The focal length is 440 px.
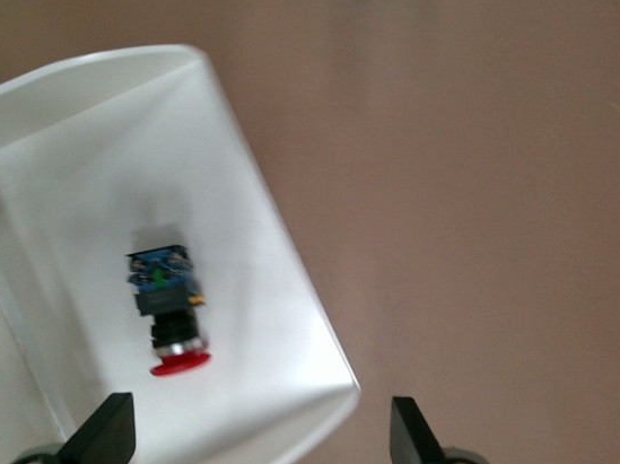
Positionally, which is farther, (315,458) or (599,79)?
(599,79)

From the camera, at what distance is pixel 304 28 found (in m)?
0.446

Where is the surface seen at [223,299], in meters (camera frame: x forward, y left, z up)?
(0.304, 0.061, -0.048)

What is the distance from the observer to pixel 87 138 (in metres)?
0.301

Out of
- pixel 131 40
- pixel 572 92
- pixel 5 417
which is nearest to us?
pixel 5 417

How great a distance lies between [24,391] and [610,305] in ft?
1.731

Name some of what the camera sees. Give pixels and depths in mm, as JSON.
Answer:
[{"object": "button", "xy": [168, 312], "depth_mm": 289}, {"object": "drawer floor", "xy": [259, 259], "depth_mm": 306}]

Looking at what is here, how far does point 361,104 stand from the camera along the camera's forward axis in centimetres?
44.7

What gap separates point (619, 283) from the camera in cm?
45.7

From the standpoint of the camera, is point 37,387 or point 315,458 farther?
point 315,458

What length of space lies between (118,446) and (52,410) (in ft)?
0.589

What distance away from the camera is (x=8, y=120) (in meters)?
0.276

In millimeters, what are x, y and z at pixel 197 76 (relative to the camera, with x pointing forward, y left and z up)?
(306, 79, 109)

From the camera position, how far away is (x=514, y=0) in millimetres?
463

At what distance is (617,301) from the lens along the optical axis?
45.6 cm

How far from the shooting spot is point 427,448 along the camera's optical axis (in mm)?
115

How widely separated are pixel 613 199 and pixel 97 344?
1.651 feet

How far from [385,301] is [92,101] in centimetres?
31.1
